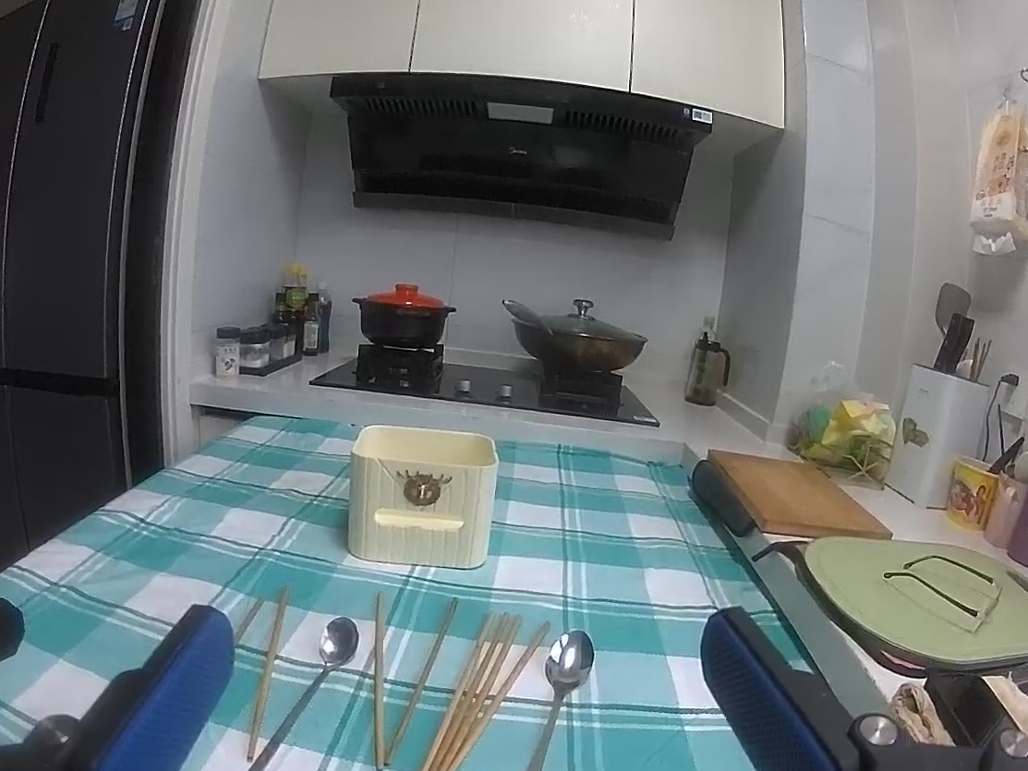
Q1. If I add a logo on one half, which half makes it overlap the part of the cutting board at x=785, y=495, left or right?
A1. Right.

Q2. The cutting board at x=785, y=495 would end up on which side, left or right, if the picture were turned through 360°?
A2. Right.

